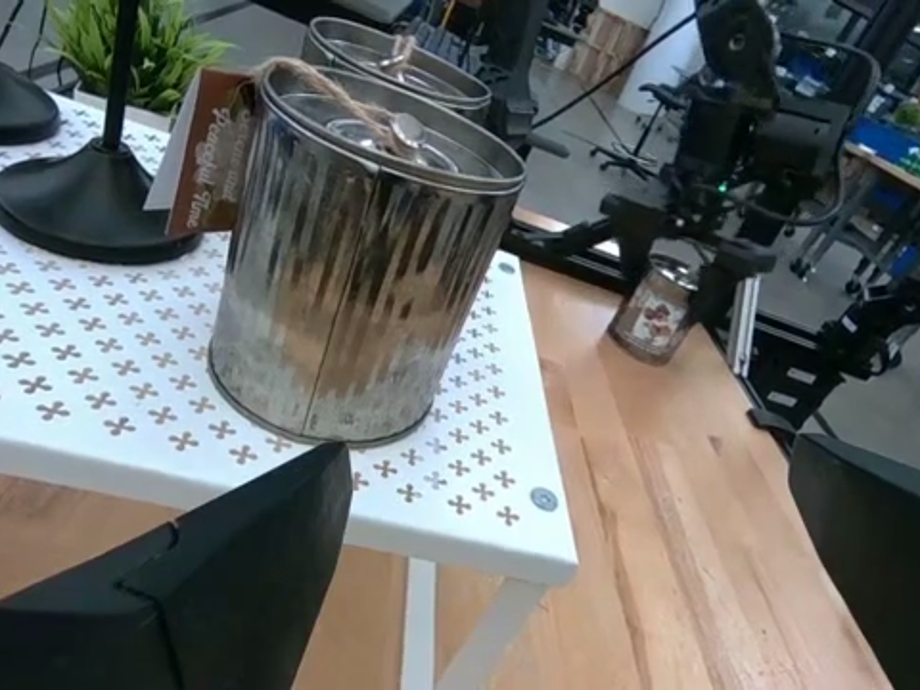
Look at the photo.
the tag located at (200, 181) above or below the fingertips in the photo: above
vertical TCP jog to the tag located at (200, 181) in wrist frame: up by 1.6 inches
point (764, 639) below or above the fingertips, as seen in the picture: below
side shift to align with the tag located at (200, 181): left by 3.9 inches
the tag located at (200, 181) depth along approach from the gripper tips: 3.4 inches
